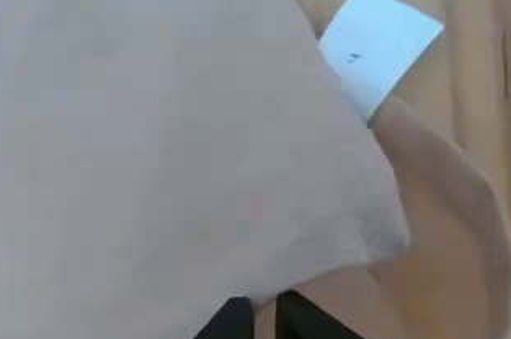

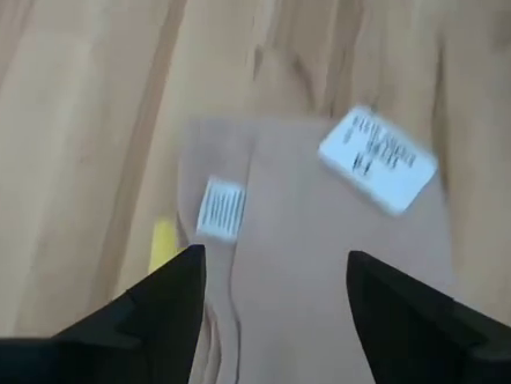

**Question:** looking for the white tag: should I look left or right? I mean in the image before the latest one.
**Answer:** right

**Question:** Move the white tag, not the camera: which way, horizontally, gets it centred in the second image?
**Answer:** left

